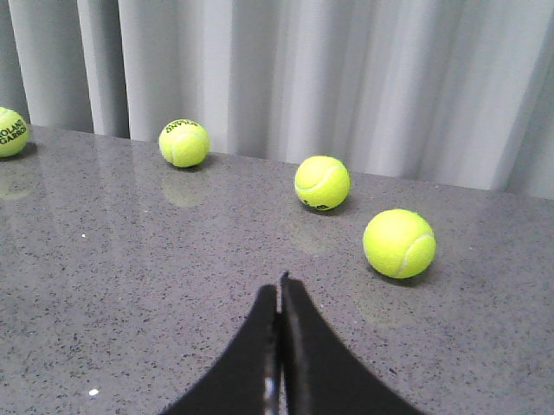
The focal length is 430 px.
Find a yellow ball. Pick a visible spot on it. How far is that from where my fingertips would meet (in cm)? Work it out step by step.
Where the fingertips would meet: at (285, 314), depth ≈ 11.7 cm
Yellow ball: at (399, 238), depth ≈ 39.1 cm
Forward = object depth − fingertip depth = 39.1 − 11.7 = 27.4 cm
Right of the fingertips ≈ 11.2 cm
Down from the fingertips ≈ 0.5 cm
Total distance = √(forward² + right² + down²) = √(27.4² + 11.2² + 0.5²) = 29.6 cm
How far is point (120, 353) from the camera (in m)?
0.320
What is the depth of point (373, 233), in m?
0.408
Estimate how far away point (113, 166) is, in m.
0.594
